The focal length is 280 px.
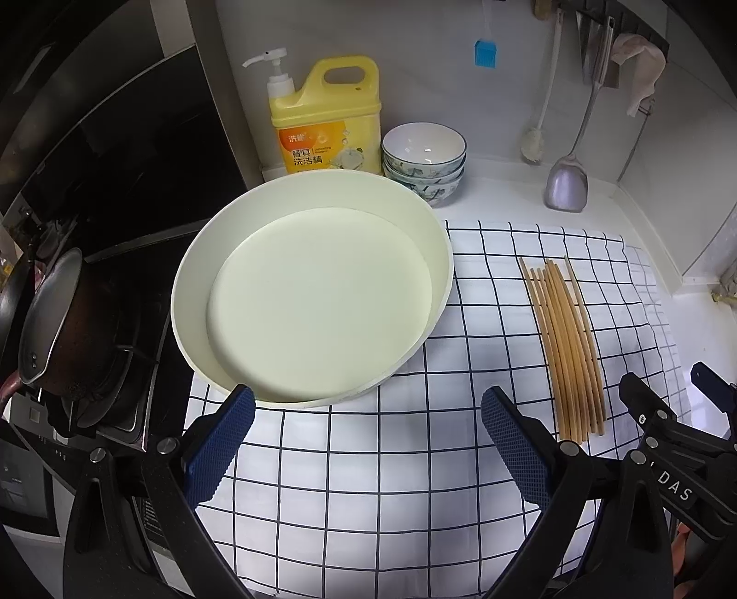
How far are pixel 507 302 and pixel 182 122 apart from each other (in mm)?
480

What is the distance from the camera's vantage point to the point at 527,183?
43.3 cm

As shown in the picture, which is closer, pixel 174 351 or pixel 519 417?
pixel 519 417

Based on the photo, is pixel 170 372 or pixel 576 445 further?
pixel 170 372

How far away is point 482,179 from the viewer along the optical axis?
0.438 m

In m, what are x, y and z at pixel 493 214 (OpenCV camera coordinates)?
(0.192, -0.145, 0.392)

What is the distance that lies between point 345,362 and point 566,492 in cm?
22.5

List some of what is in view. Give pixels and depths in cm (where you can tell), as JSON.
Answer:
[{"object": "chopsticks", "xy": [564, 350], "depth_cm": 27.0}, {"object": "white basin", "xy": [217, 369]}, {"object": "stove", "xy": [138, 369], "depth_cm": 27.3}, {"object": "pan", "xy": [60, 332]}, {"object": "checked cloth", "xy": [369, 484], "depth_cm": 21.9}]

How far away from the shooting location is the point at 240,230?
1.104 ft

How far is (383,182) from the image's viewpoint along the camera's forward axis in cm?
31.3

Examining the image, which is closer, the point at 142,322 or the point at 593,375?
the point at 593,375

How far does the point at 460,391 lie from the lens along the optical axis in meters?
0.261

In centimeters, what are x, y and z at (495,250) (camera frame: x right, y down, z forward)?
(17.0, -7.8, 34.7)

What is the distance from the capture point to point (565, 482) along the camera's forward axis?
50 mm

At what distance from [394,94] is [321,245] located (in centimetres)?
25.4

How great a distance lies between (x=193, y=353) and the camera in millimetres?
222

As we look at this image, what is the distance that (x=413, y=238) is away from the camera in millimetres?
328

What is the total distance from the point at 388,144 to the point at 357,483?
0.403m
